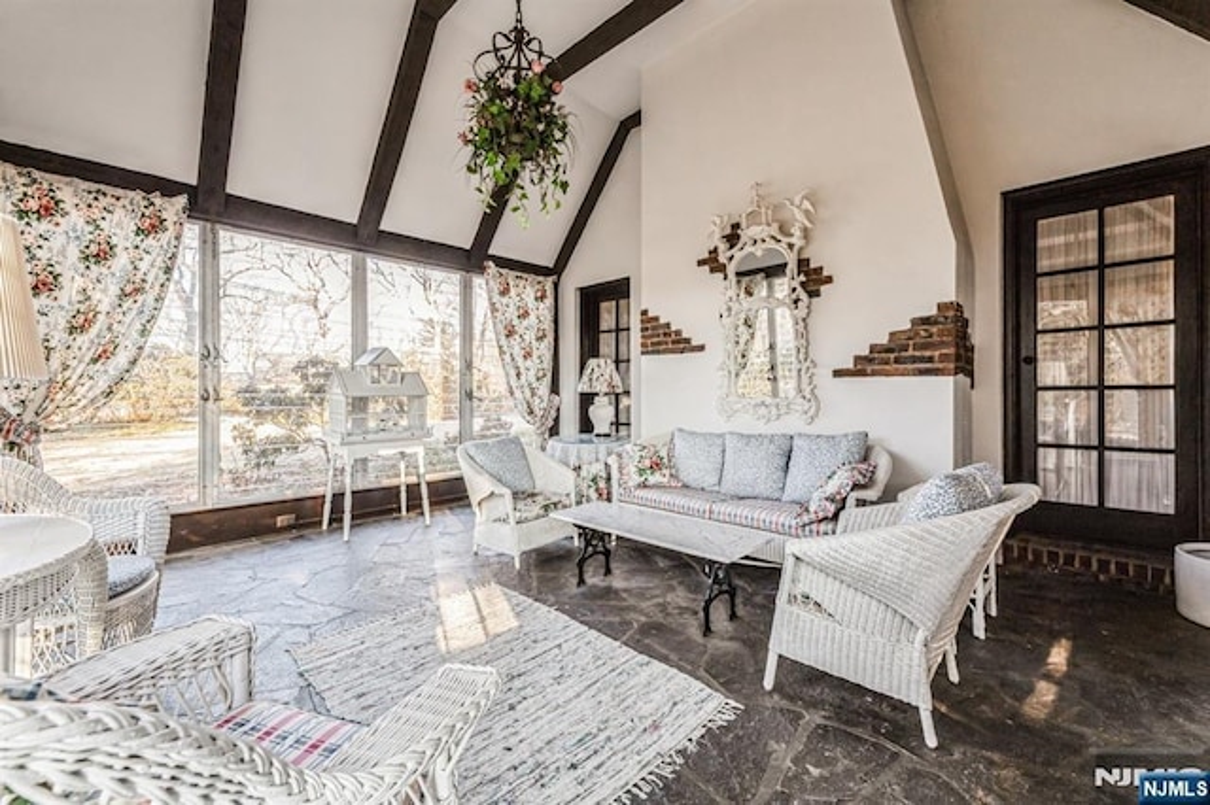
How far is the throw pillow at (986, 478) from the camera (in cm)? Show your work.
Edge pixels: (960, 467), (998, 500)
Actual size ≈ 18.7 cm
Size in the image = √((998 − 960)² + (500 − 467)²) = 50 px
Focal length ≈ 550 px
Depth = focal length × actual size ÷ size in the image = 550 × 18.7 ÷ 50 = 205.7 cm
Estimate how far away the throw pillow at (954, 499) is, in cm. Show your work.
Edge pixels: (901, 518), (995, 497)
Actual size ≈ 32.9 cm
Size in the image = √((995 − 901)² + (518 − 497)²) = 96 px
Depth = focal length × actual size ÷ size in the image = 550 × 32.9 ÷ 96 = 188.5 cm
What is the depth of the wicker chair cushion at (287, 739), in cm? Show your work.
Edge pixels: (221, 717), (340, 749)
Actual size ≈ 26.2 cm
Size in the image = √((340 − 221)² + (749 − 717)²) = 123 px
Depth = focal length × actual size ÷ size in the image = 550 × 26.2 ÷ 123 = 117.2 cm
